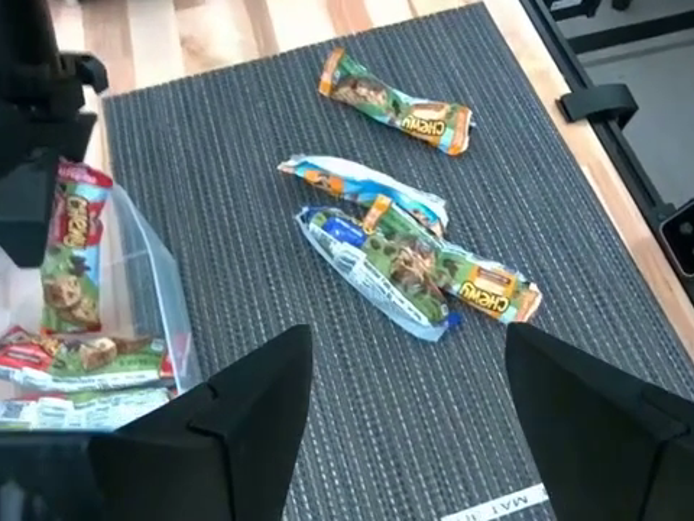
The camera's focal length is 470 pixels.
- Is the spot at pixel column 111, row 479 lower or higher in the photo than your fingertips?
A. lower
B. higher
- A.
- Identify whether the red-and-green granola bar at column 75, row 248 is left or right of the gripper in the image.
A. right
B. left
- B.
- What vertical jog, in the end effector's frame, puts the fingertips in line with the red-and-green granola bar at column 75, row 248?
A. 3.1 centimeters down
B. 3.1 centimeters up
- A.
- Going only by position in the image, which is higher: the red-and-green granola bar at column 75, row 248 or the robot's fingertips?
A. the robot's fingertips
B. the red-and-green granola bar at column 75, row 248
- B.
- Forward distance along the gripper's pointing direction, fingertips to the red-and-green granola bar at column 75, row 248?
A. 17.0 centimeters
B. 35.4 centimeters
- A.
